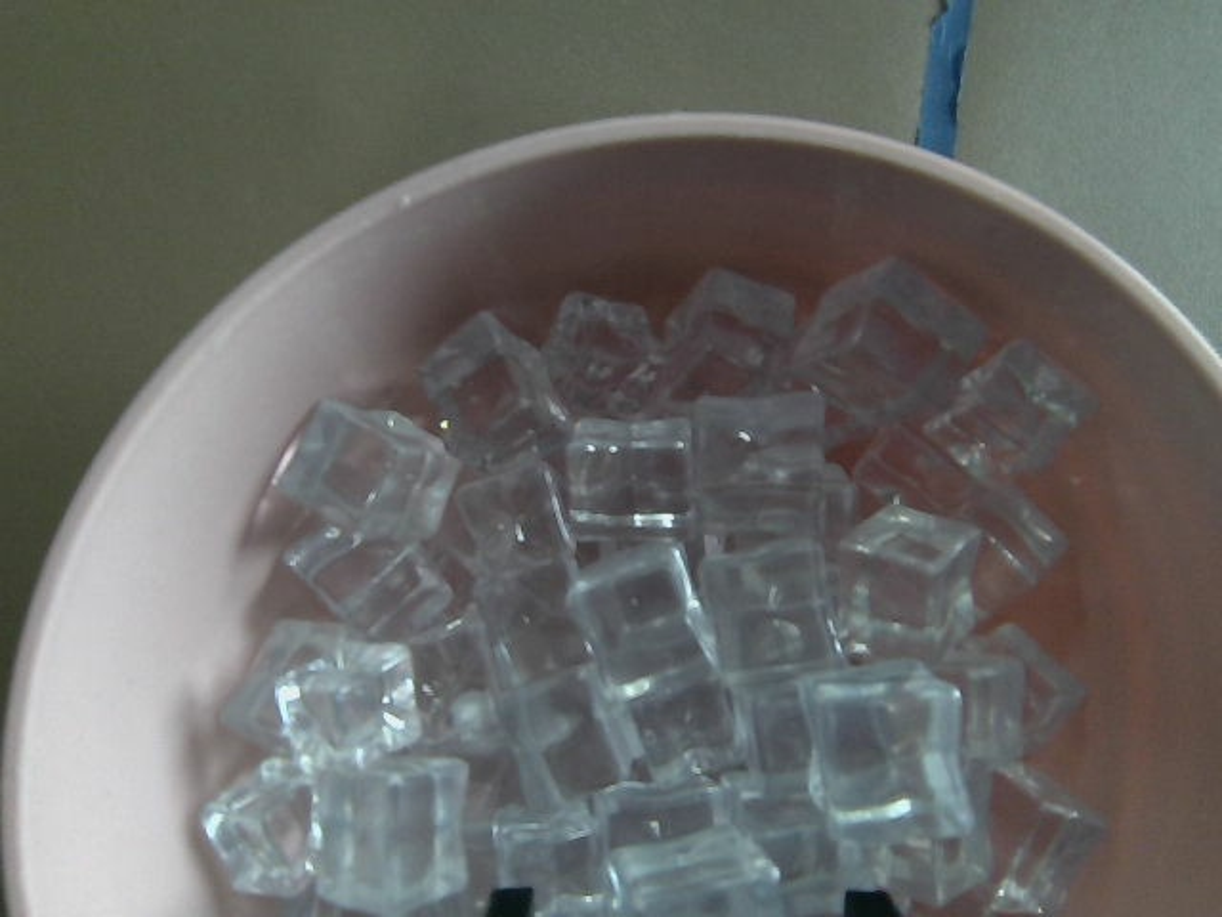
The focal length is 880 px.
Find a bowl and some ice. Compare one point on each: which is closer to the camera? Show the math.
Bowl: at (155, 602), depth ≈ 14.4 cm
Ice: at (367, 469), depth ≈ 16.5 cm
Compare the depths: 14.4 < 16.5
Closer: bowl
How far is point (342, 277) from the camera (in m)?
0.131
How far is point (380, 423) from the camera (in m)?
0.166
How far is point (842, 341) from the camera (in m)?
0.162
